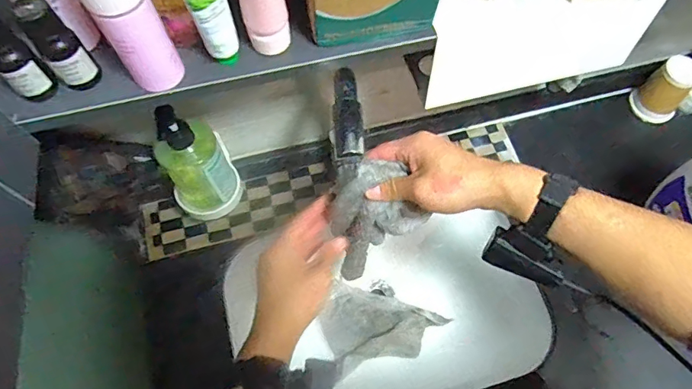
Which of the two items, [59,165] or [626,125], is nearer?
[59,165]

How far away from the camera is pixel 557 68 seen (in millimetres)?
548

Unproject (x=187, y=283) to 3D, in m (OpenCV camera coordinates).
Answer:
(-0.221, 0.124, 0.682)

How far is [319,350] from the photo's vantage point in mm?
773

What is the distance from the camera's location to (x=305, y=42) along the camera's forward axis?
40.9 centimetres

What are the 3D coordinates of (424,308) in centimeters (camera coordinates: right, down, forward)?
(13.1, 19.0, 79.0)

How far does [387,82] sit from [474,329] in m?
0.403

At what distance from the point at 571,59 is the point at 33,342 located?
0.652 metres

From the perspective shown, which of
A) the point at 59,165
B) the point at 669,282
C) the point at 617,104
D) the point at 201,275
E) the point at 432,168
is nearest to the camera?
the point at 669,282

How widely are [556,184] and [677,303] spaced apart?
0.408 feet

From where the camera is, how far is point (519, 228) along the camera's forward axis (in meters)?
0.418

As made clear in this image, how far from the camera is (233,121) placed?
0.642 meters

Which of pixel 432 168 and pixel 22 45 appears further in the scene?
pixel 432 168

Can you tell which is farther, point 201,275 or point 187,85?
point 201,275

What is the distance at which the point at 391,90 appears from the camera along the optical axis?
2.166 feet

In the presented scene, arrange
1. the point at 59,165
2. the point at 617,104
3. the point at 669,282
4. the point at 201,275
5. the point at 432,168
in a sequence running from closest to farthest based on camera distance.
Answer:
the point at 669,282 → the point at 432,168 → the point at 59,165 → the point at 201,275 → the point at 617,104

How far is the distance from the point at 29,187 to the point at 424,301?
1.936ft

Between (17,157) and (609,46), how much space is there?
555mm

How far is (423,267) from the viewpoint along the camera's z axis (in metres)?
0.816

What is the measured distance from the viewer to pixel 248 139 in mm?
675

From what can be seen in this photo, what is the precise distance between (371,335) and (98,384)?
36.6 cm

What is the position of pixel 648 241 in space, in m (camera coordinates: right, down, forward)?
(0.229, 0.036, 0.350)

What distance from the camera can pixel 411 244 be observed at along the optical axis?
2.723 ft
